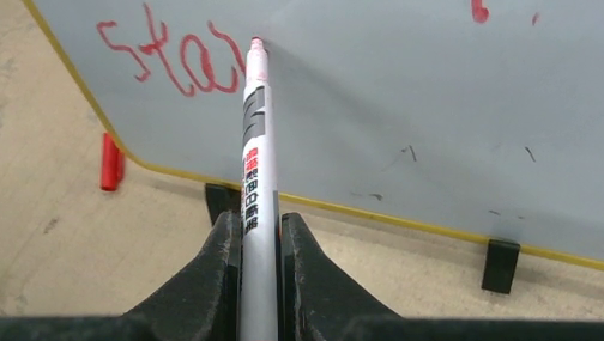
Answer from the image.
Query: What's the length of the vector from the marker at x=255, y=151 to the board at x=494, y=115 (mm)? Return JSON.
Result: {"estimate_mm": 87}
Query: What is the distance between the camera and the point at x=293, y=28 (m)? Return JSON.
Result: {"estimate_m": 0.193}
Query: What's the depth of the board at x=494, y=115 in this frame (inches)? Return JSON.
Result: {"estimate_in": 7.3}
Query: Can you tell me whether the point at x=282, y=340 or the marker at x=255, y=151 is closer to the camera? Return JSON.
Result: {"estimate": "point at x=282, y=340"}
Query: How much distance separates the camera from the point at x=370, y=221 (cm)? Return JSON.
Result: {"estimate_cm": 28.7}
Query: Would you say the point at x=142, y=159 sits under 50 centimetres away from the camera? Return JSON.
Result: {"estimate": true}
